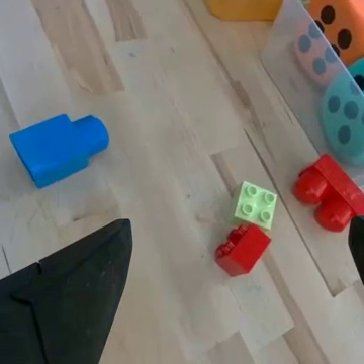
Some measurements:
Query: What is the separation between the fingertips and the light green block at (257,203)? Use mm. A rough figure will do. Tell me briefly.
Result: Around 156 mm to the light green block at (257,203).
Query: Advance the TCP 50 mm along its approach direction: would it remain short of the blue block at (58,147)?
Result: yes
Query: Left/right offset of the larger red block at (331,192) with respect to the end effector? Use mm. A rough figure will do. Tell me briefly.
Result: Looks like 87 mm to the right.
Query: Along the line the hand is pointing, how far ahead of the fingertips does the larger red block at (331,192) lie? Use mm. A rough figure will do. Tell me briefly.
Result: That'd be 168 mm.
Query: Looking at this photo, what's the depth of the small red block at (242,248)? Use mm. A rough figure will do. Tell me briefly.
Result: Roughly 233 mm from the viewpoint.
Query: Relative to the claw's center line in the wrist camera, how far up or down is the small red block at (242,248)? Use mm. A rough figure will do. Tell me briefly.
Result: 71 mm down in the tool frame.
